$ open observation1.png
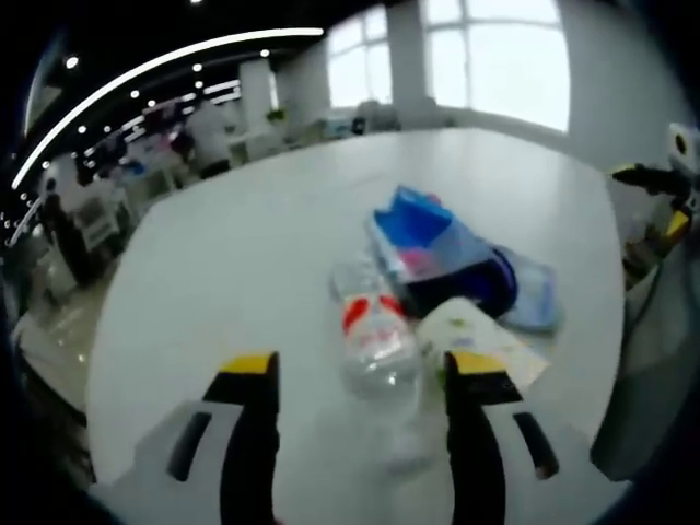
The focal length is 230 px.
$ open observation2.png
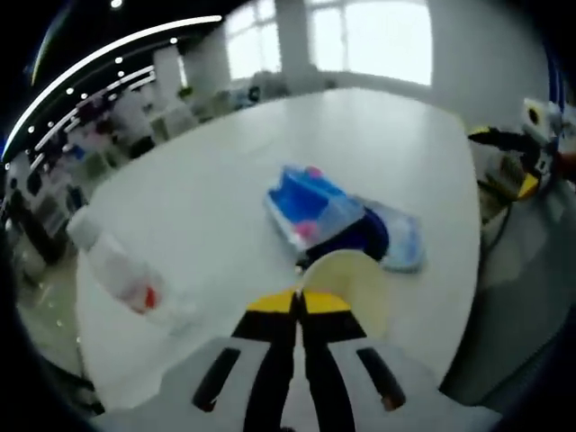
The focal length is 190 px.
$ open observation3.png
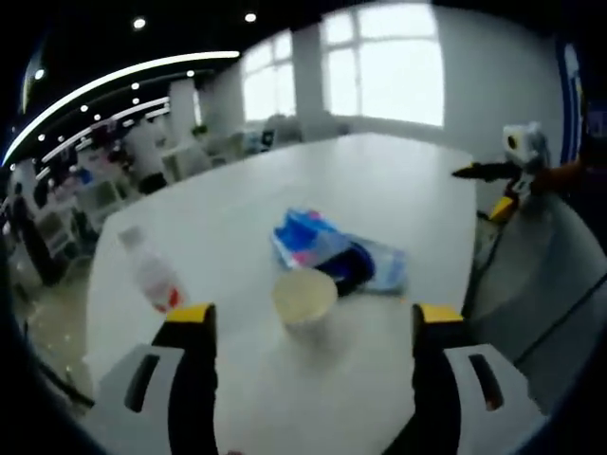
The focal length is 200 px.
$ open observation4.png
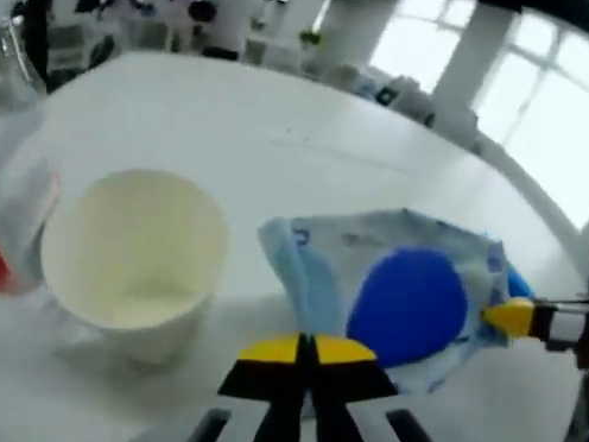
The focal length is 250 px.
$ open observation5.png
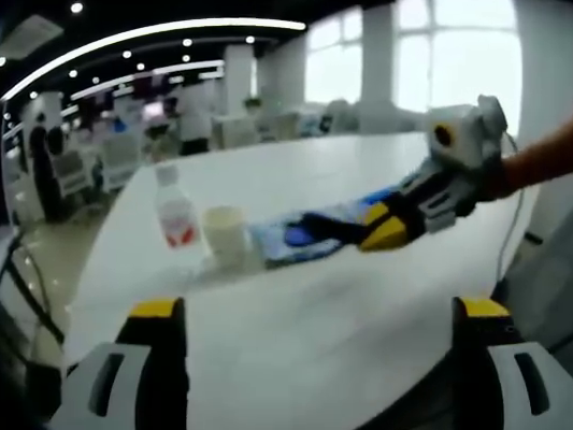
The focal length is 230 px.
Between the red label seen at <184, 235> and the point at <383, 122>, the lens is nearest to the red label seen at <184, 235>.
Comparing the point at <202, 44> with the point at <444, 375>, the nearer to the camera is the point at <444, 375>.
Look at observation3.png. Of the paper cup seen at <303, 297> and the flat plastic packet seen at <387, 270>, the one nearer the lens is the paper cup.
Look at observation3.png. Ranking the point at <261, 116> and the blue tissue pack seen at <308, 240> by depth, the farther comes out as the point at <261, 116>.
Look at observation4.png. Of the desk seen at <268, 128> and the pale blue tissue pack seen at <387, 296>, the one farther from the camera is the desk.
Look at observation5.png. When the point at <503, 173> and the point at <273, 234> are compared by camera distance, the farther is the point at <273, 234>.
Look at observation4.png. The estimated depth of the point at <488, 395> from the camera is fourteen centimetres.
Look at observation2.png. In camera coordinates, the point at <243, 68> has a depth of three hundred twenty centimetres.
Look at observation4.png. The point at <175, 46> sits one hundred fifty centimetres from the camera.
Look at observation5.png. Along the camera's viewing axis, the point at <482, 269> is twenty-eight centimetres out.
